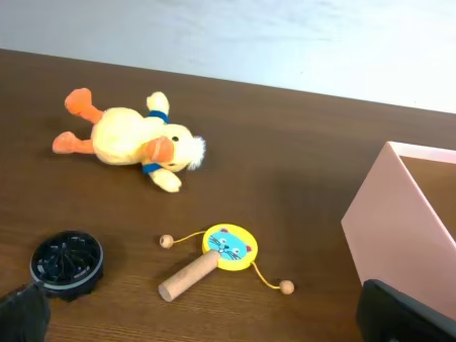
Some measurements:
Would lifting the yellow plush duck straight up in the picture leave it on the right side of the image?
Answer: no
If the yellow plush duck were slid sideways to the nearer side edge of the photo, which edge would it reach, left or right?
Answer: left
